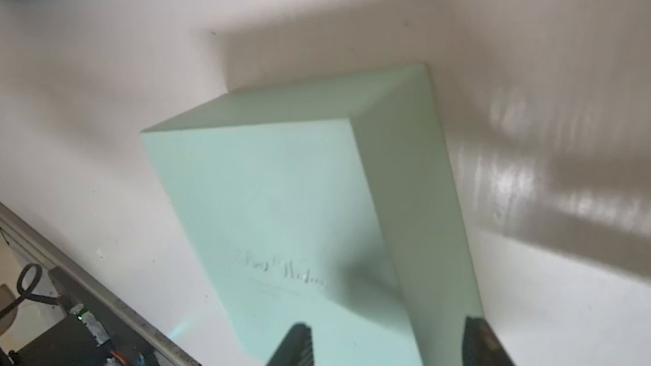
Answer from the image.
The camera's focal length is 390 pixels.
How far in front of the end effector tip, along its axis, is the mint drawer-style jewelry box near [286, 219]? Reply in plain English.
Answer: 1.7 cm forward.
Need the vertical delta between the gripper's pointing axis and the mint drawer-style jewelry box near [286, 219] in tool coordinates. Reply in plain English.
Answer: Moving 2.4 cm up aligns it.
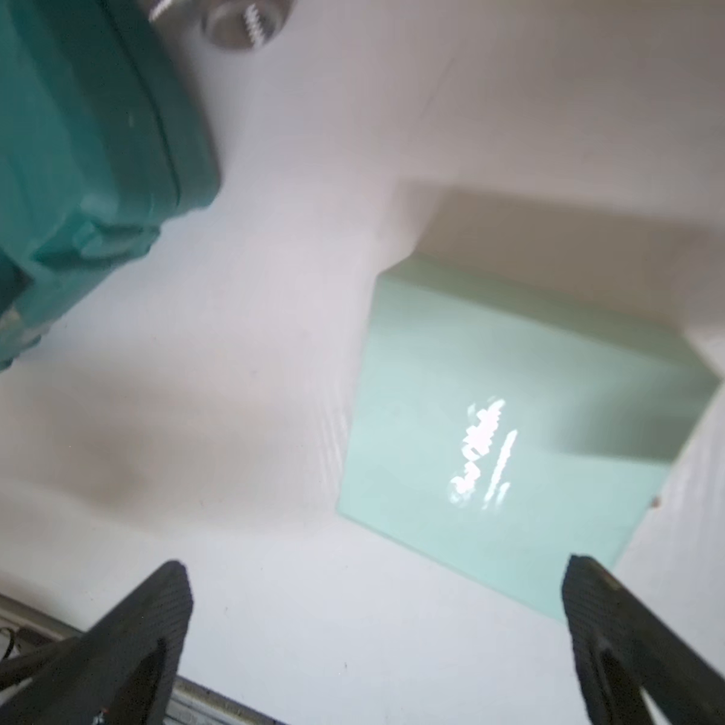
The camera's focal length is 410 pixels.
How far in front of the end effector tip, along its axis, is the metal fitting near [241, 25]? Reply in plain English.
Answer: 10.7 cm forward.
Need the vertical delta between the gripper's pointing axis and the closed mint box near [521, 433] in tool coordinates. Reply in plain English.
Answer: Moving 1.7 cm up aligns it.
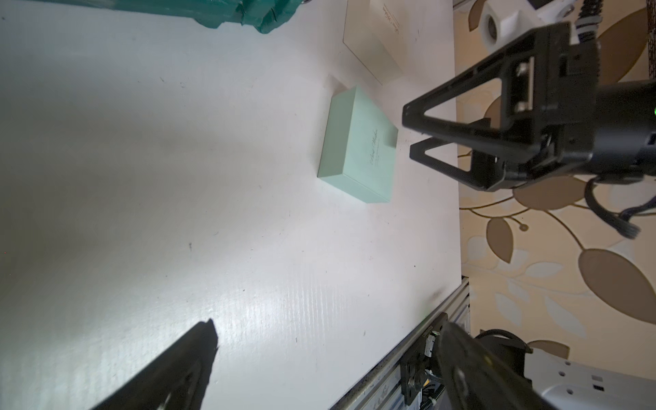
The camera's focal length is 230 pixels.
How far in front of the end effector tip, along its axis, is the cream box near [372, 45]? Reply in plain English.
Answer: 26.3 cm forward.
Need the vertical delta between the gripper's pointing axis and the cream box near [372, 45] in tool coordinates. Reply in plain English.
Answer: Moving 12.2 cm up aligns it.
